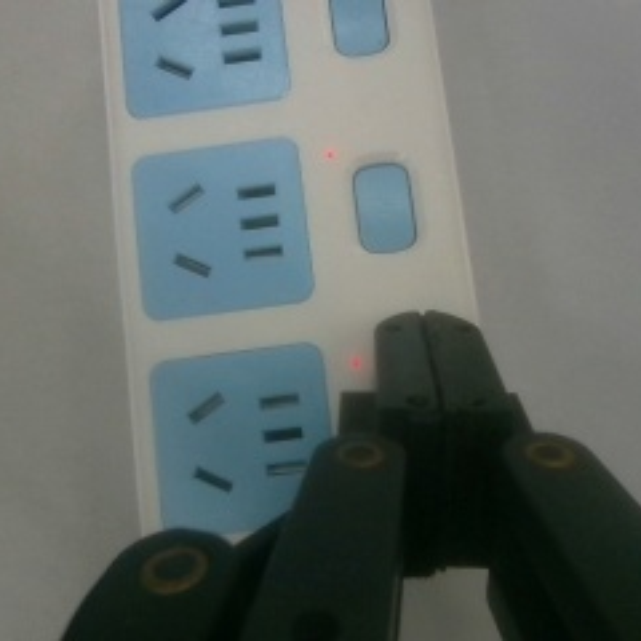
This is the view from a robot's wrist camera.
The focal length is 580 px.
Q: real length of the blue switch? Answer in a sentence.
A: At full length, the blue switch measures close to 1.9cm.
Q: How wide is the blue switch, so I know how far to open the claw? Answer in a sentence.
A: The blue switch measures 1.1cm across.
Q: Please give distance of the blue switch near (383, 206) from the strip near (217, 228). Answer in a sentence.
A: The vector from the blue switch to the strip has a length of 3.3cm.
